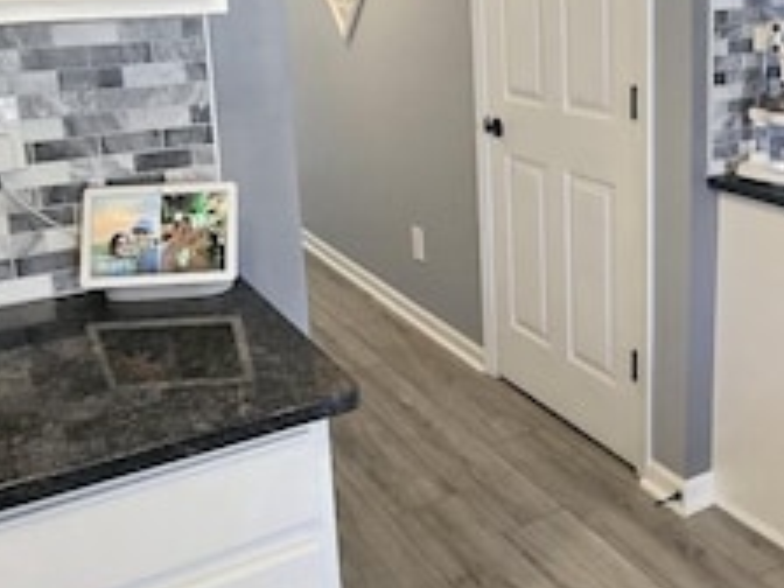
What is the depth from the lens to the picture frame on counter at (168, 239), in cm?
152.1
